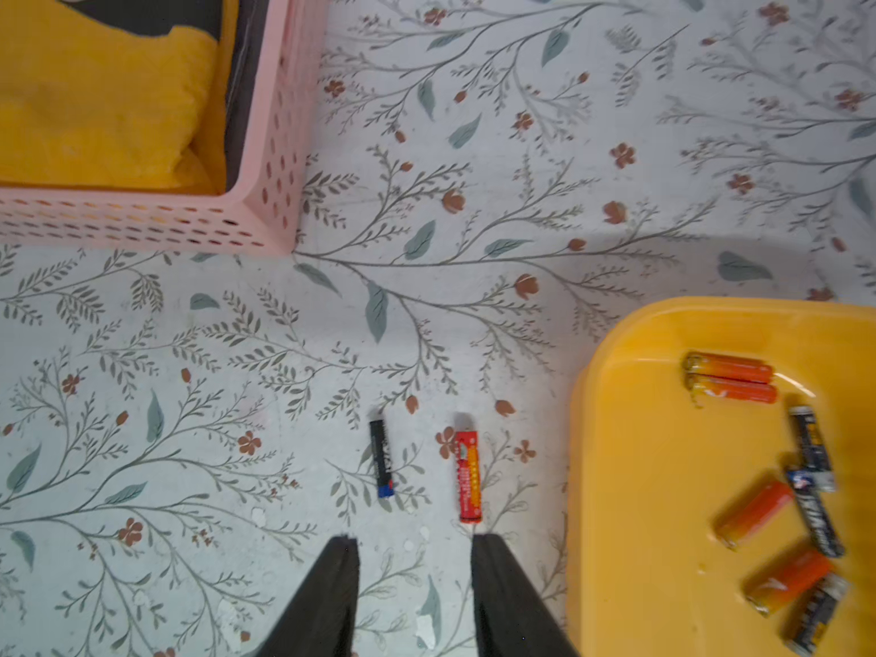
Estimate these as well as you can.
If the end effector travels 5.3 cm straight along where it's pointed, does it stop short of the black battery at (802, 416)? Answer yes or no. yes
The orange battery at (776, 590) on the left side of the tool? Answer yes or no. no
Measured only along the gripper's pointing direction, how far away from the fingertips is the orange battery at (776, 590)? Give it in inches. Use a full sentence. The orange battery at (776, 590) lies ahead of the gripper tips, along the gripper axis, by 2.3 in.
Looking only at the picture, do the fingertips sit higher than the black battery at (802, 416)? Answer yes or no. No.
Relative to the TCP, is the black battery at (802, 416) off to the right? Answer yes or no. yes
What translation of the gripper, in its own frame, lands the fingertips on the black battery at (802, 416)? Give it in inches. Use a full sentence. Go 8.3 in to the right, 1.7 in down and 4.3 in forward.
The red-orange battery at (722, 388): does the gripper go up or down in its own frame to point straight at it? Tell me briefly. Move the gripper down.
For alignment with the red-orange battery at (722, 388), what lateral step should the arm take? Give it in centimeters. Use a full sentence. Measured left/right from the fingertips, the red-orange battery at (722, 388) sits 16.9 cm to the right.
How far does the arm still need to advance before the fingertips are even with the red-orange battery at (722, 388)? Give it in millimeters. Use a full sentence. Moving straight along its axis, the tool tip reaches the level of the red-orange battery at (722, 388) after 119 mm.
